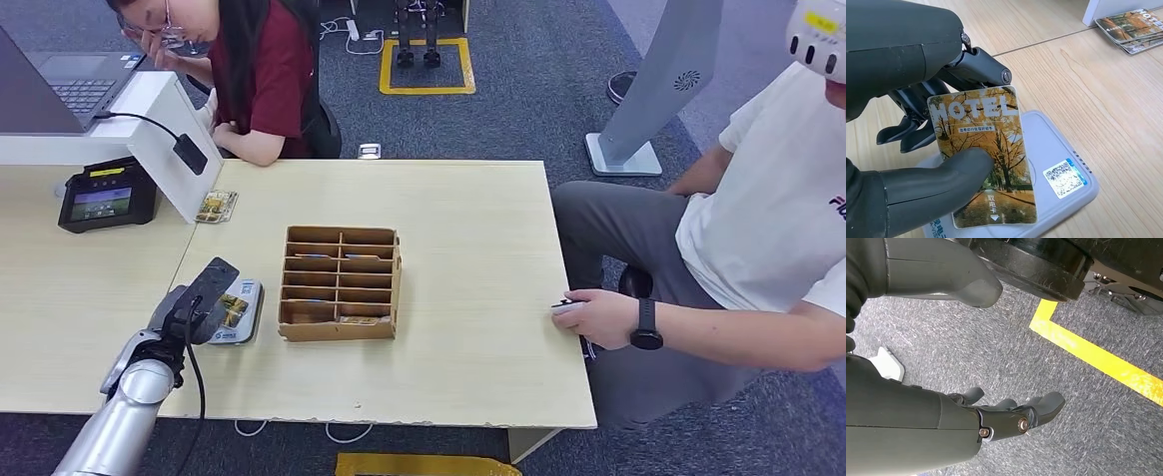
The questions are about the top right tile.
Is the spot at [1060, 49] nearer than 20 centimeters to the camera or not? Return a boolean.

false

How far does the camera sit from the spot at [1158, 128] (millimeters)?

about 223 millimeters

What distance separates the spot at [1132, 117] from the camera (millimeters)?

about 228 millimeters

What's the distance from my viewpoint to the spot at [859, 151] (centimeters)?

about 18.3 centimeters

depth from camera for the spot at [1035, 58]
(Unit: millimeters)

about 269 millimeters

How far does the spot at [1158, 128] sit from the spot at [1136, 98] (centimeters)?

about 3.9 centimeters

